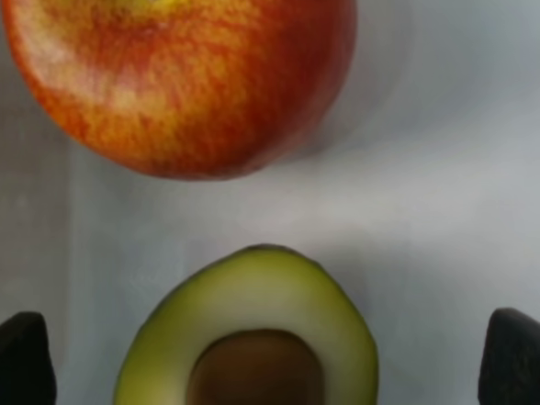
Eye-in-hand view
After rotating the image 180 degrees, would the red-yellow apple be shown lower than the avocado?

Yes

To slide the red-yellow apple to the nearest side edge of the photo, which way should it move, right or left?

Left

